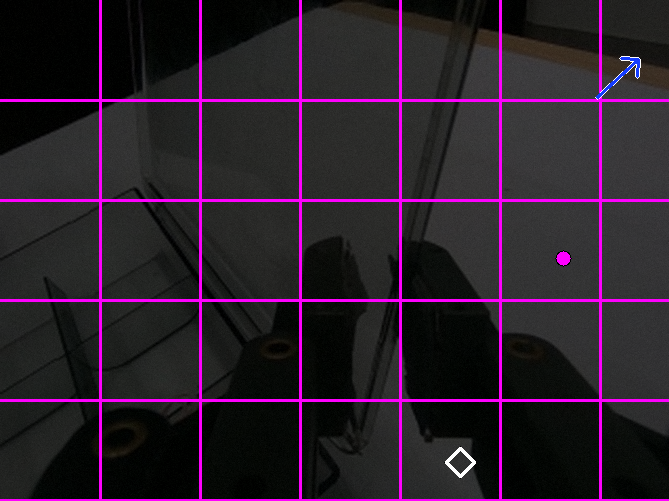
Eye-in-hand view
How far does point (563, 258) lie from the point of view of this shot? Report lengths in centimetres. 20.2
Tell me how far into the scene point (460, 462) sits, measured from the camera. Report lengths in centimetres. 15.2
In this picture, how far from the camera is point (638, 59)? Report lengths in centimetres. 141.9
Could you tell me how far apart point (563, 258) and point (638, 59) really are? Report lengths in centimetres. 160.3
